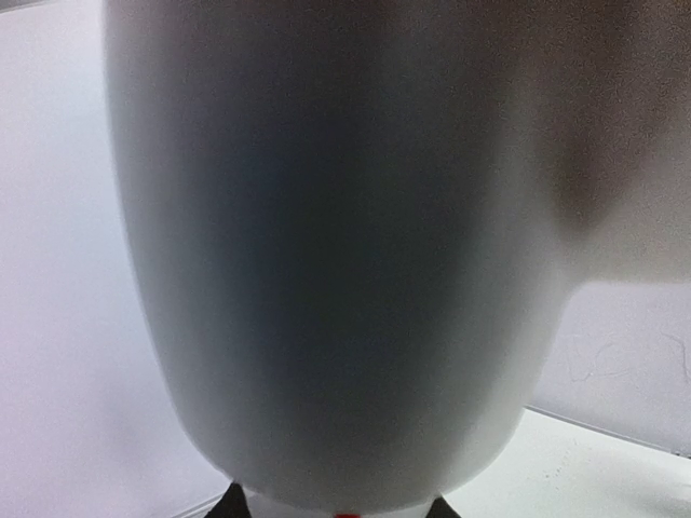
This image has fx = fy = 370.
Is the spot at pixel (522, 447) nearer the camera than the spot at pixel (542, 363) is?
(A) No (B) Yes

(B)

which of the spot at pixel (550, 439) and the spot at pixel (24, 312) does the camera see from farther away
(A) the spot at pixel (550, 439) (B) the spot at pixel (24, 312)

(A)

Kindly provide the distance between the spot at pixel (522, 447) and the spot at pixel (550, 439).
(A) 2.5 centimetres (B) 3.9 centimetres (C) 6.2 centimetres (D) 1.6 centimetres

(C)

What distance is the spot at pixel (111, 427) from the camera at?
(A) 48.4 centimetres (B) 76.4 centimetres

(A)

